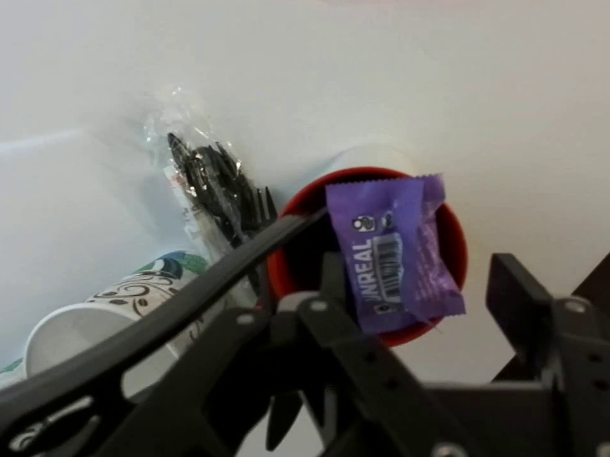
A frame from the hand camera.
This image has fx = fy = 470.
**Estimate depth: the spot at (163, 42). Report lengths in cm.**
Looks like 29 cm.

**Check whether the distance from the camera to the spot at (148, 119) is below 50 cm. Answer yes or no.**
Yes

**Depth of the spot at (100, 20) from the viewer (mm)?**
The camera is 293 mm from the spot at (100, 20).

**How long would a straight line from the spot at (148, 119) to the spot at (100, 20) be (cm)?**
Around 6 cm, point to point.

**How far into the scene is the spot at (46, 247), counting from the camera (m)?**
It's 0.35 m away.

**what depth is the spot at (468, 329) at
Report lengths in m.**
Estimated at 0.32 m.

